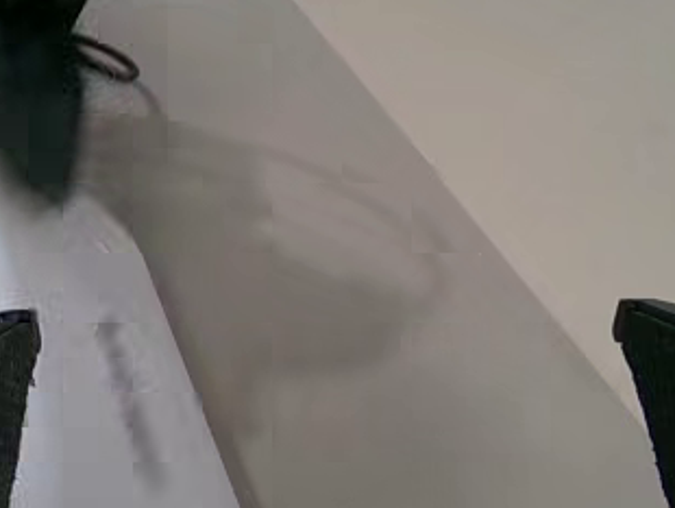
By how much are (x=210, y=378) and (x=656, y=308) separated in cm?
20.3

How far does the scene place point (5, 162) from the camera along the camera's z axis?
0.245 meters

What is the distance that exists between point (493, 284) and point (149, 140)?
6.76 inches

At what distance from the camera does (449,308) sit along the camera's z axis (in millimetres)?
353

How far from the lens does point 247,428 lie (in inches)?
10.57

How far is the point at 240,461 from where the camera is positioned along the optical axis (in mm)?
257

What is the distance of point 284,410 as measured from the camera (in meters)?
0.278

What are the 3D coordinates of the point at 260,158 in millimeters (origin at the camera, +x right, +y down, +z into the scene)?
(-38, -45, 411)

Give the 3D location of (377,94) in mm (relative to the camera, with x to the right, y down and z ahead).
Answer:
(22, -90, 494)

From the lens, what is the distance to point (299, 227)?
37.4 centimetres

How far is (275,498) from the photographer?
0.814ft

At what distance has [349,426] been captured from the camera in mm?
280

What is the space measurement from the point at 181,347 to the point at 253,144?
0.155 metres

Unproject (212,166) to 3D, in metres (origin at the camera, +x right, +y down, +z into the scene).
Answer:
(-0.059, -0.040, 0.398)

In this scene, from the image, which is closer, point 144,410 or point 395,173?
point 144,410

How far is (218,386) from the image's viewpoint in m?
0.281

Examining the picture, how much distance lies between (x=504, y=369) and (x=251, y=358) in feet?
0.321

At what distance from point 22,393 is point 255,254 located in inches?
10.06

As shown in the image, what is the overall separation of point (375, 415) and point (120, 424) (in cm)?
9.2
